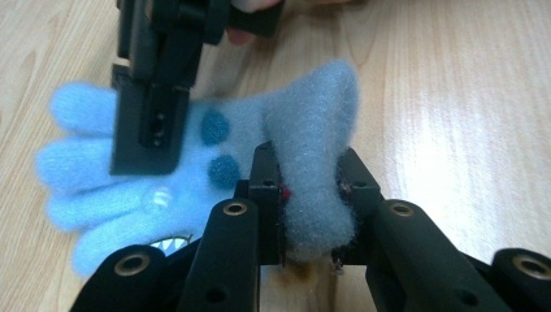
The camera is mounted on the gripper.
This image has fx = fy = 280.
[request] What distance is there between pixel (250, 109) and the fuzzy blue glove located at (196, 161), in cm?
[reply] roughly 2.8 cm
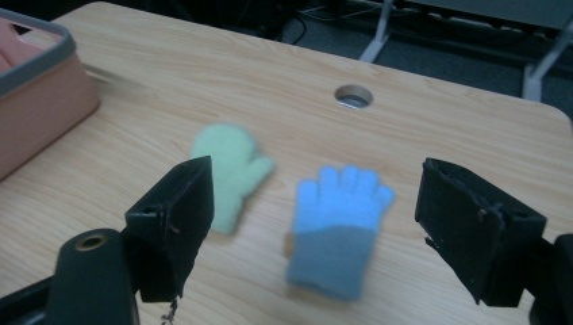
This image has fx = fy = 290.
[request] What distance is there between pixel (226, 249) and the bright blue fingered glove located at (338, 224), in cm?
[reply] roughly 9.7 cm
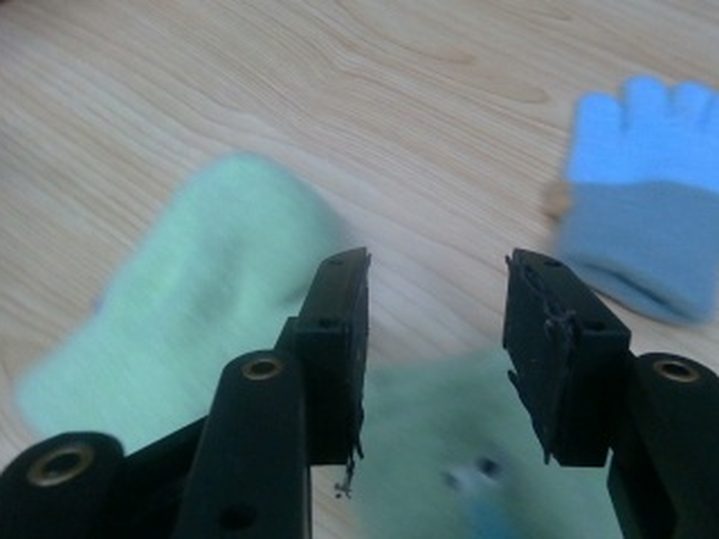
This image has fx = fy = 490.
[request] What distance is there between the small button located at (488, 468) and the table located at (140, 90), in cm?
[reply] roughly 21.8 cm
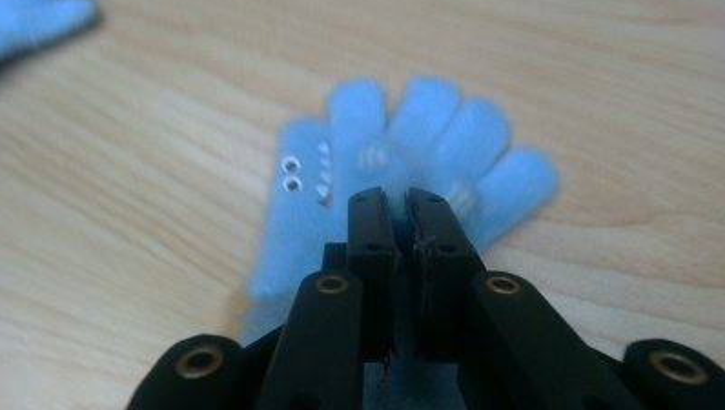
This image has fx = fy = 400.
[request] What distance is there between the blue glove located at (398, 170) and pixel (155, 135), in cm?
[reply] roughly 8.8 cm
